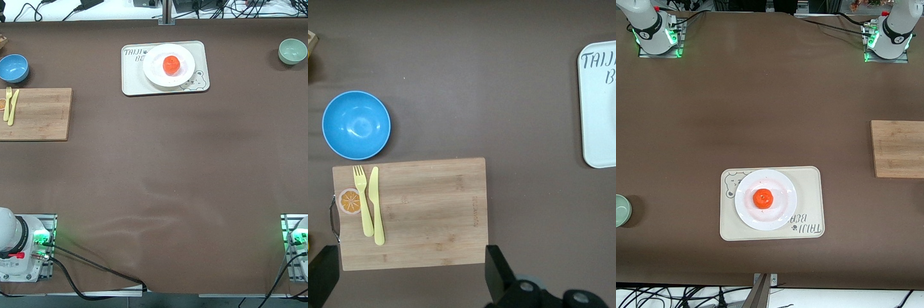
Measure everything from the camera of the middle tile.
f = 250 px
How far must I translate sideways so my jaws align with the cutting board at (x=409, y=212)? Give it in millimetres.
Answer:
left: 30 millimetres
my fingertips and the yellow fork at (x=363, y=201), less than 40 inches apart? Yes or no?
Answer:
yes
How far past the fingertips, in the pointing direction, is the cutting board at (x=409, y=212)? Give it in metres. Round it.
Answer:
0.37 metres
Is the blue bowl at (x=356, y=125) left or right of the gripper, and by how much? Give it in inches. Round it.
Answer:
left: 6 inches
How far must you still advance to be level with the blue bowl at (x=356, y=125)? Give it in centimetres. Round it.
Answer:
37 centimetres
